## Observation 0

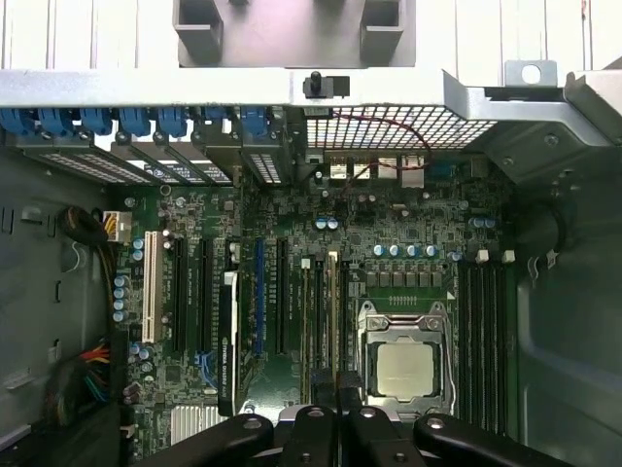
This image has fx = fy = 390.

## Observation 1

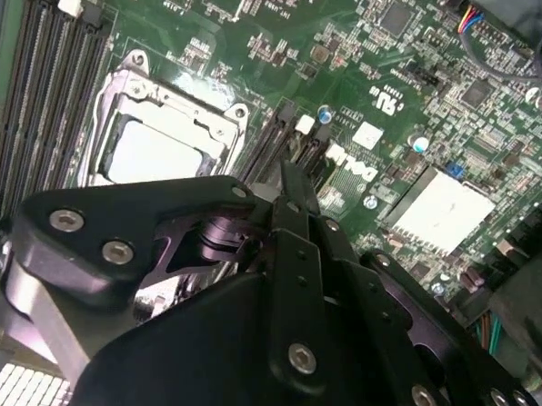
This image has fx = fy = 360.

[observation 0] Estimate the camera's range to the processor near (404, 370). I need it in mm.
296 millimetres.
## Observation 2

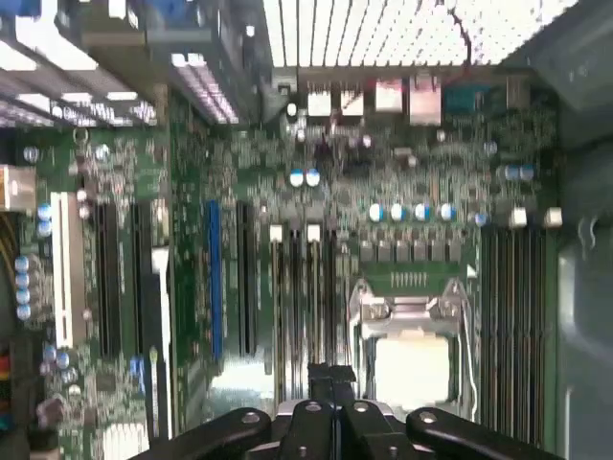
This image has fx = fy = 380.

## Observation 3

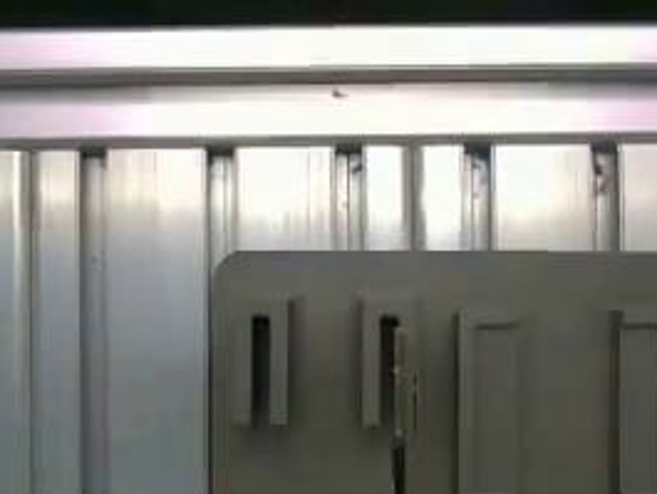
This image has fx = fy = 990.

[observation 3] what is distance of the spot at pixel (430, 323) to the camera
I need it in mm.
295 millimetres.
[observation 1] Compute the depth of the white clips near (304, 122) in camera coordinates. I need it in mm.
173 millimetres.
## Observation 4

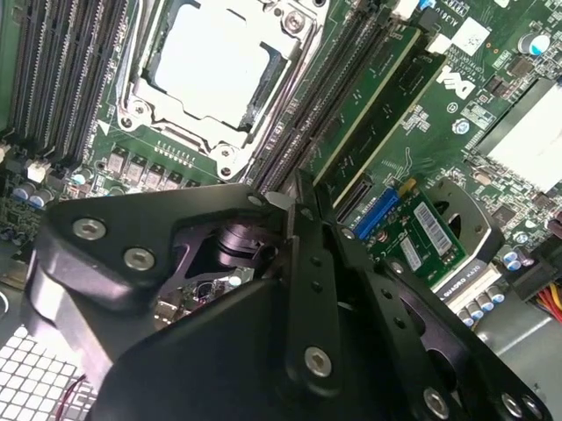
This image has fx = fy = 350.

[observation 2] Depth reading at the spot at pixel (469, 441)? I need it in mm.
89 millimetres.
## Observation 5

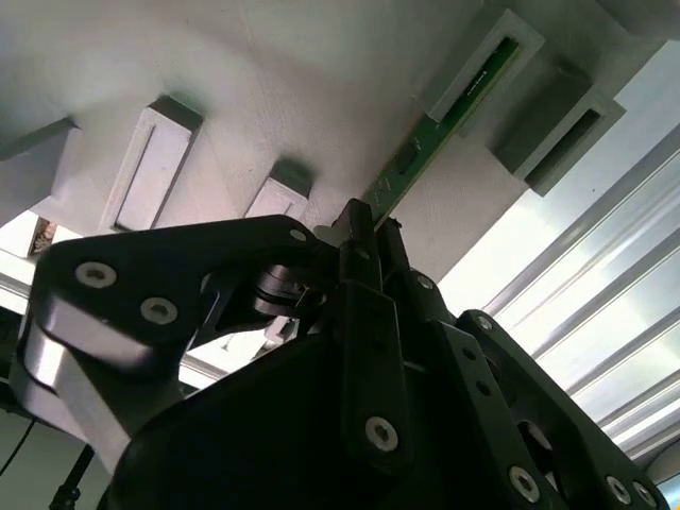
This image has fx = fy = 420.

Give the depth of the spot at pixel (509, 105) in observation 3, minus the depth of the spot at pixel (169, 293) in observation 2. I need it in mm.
153 millimetres.
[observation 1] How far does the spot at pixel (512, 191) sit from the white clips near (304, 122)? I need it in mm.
137 millimetres.
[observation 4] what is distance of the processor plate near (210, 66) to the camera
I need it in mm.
156 millimetres.
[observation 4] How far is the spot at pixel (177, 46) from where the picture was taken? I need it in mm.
152 millimetres.
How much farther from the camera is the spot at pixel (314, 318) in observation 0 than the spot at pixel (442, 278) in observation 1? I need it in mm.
57 millimetres.
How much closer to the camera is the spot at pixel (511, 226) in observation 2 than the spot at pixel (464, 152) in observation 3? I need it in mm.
96 millimetres.
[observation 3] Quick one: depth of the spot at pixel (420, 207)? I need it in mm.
307 millimetres.
